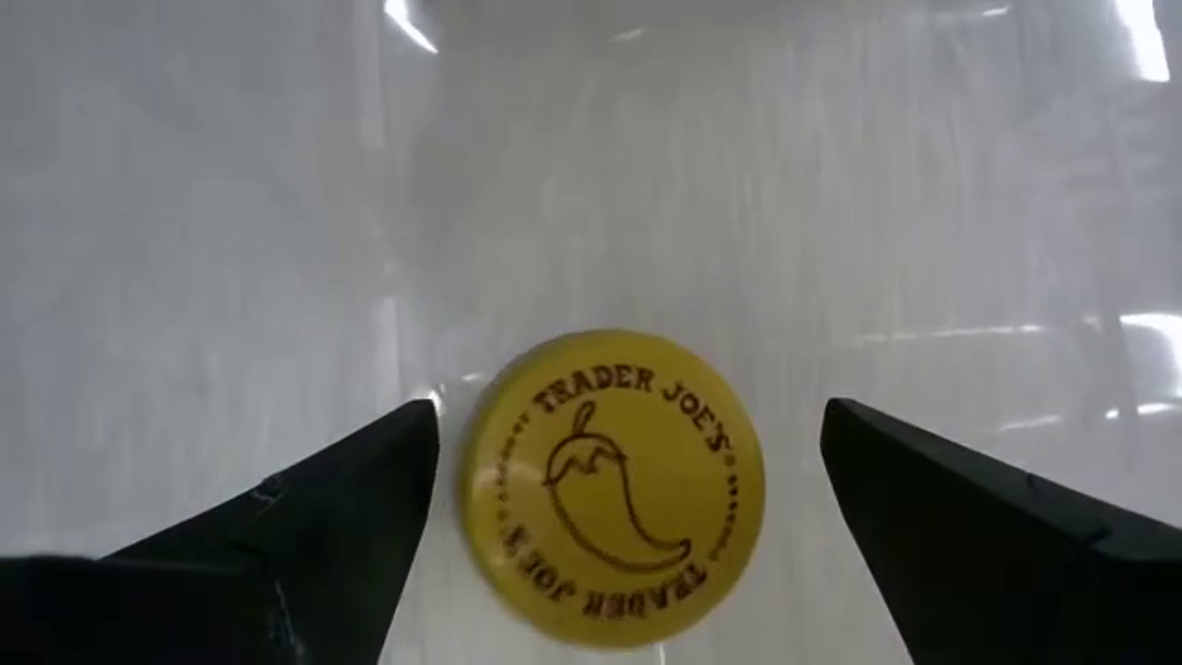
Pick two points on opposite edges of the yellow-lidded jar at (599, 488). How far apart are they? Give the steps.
Actual size ≈ 4.6 cm
Endpoints: (457, 488), (765, 488)
Apparent size = 765 - 457 = 308 px
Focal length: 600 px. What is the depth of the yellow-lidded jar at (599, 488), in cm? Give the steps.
Distance = focal length × actual size / apparent size = 600 × 4.6 / 308 = 9.0 cm
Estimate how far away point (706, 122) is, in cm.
21.2
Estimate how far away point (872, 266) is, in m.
0.211
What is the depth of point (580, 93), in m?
0.211
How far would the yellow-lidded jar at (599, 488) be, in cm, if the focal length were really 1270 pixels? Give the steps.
Distance = focal length × actual size / apparent size = 1270 × 4.6 / 308 = 19.0 cm
